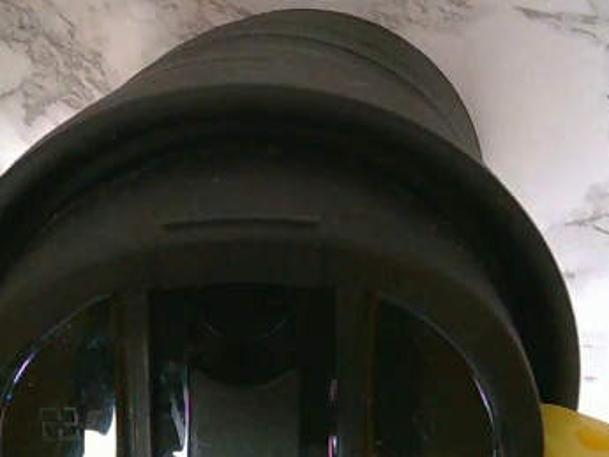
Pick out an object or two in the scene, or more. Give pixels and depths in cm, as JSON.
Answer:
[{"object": "top lid", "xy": [249, 450], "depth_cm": 8.0}]

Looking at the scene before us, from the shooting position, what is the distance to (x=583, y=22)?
0.512 ft

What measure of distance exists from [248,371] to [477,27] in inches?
4.47

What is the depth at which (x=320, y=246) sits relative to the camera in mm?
68

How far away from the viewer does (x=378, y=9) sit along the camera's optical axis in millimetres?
163

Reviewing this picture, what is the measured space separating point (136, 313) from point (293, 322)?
1.7cm

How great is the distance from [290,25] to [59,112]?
0.079 m

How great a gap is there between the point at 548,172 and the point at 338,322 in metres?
0.113

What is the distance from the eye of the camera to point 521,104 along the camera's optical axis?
0.165 metres

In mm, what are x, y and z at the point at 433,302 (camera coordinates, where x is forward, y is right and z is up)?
(73, 13, -7)

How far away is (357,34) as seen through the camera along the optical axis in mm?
154

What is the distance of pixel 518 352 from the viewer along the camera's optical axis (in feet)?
0.257

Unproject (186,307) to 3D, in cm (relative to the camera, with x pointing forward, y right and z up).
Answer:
(7.5, -1.3, -0.8)

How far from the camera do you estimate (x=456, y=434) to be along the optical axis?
0.270 feet

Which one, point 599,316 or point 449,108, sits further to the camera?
point 599,316

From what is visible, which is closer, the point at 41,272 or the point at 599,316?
the point at 41,272

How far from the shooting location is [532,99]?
6.47 inches

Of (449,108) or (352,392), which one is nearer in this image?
(352,392)
